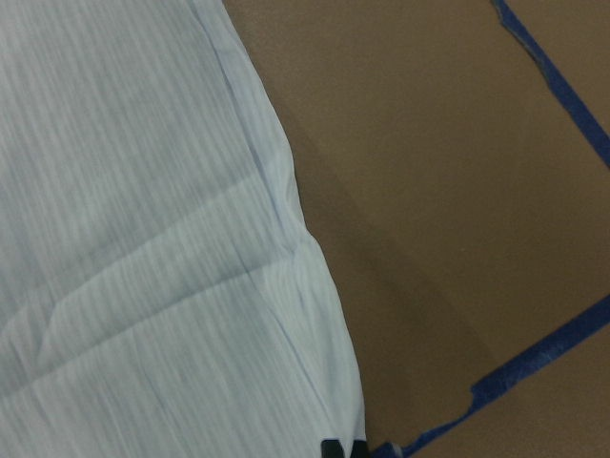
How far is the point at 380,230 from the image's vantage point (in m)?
0.205

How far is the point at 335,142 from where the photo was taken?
0.214m

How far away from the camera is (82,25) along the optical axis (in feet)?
0.740

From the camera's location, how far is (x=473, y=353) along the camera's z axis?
0.638 ft

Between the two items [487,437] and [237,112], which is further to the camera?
[237,112]

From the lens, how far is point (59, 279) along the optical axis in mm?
200

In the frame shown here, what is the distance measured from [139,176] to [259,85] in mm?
73

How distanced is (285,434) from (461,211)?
12.7cm

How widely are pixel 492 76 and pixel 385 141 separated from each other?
0.212 feet

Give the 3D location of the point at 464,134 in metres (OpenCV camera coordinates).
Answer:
(0.077, -0.045, 0.214)

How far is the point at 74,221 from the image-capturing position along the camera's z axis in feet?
0.672

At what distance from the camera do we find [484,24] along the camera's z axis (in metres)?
0.226

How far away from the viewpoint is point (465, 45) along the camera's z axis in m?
0.224

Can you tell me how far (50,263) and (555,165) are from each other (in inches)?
9.49

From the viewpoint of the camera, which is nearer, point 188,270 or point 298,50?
point 188,270

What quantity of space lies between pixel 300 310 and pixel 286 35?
0.455 ft

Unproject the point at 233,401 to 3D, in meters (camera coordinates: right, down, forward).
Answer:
(-0.031, 0.075, 0.190)

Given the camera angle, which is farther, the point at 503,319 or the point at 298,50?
the point at 298,50

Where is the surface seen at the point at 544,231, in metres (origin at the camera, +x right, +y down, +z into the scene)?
(0.111, 0.002, 0.205)

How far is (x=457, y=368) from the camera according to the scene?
0.634 ft

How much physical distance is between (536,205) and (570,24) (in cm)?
10.0
